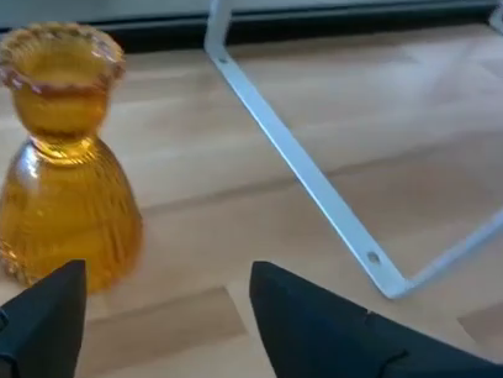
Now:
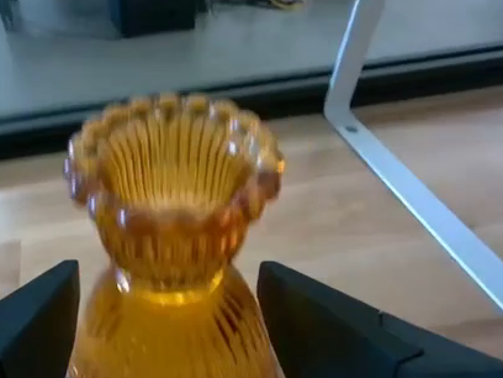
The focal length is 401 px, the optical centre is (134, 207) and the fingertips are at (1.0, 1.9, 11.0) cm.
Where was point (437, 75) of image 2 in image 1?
[290, 25]
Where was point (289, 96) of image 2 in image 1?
[175, 32]
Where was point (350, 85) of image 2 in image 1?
[223, 26]
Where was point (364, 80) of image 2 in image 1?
[236, 24]
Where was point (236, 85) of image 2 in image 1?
[128, 20]
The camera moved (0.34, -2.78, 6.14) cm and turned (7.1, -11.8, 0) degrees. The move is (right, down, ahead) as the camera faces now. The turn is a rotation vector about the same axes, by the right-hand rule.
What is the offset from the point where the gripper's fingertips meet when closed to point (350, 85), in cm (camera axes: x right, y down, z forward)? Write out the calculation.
In image 1: (223, 26)
Lens distortion: small
Corrected for the turn = (223, 26) rotated by (-7.1, 11.8, 0) degrees = (308, 73)
Disparity in x = 308 − 350 = -42 px
Pixels from centre = 308 − 134 = 174 px
Depth = (focal length × move right − pixels from centre × move ahead) / disparity = (401 × 0.34 − 174 × 6.14) / (-42) = (136.34 − 1068.36) / (-42) = -932.02 / (-42) = 22.2 cm
Right of the camera = (x − centre x) × depth / focal length = (350 − 134) × 22.2 / 401 = 12.0 cm
Down from the camera = (y − centre y) × depth / focal length = (85 − 207) × 22.2 / 401 = -6.8 cm
From the fingertips = (right, down, depth) − fingertips = (12.0, -6.8, 22.2) − (1.0, 1.9, 11.0) = (11.0, -8.7, 11.2) cm
If I closed now, would that point be between the fingertips? no
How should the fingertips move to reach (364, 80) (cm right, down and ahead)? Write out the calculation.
In image 1: (236, 24)
Lens distortion: small
Corrected for the turn = (236, 24) rotated by (-7.1, 11.8, 0) degrees = (323, 70)
Disparity in x = 323 − 364 = -41 px
Pixels from centre = 323 − 134 = 189 px
Depth = (focal length × move right − pixels from centre × move ahead) / disparity = (401 × 0.34 − 189 × 6.14) / (-41) = (136.34 − 1160.46) / (-41) = -1024.12 / (-41) = 25.0 cm
Right of the camera ≈ 14.6 cm
Down from the camera ≈ -8.0 cm
From the fingertips = (right, down, depth) − fingertips = (14.6, -8.0, 25.0) − (1.0, 1.9, 11.0) = (13.6, -9.9, 14.0) cm
If I closed now, would that point be between the fingertips? no
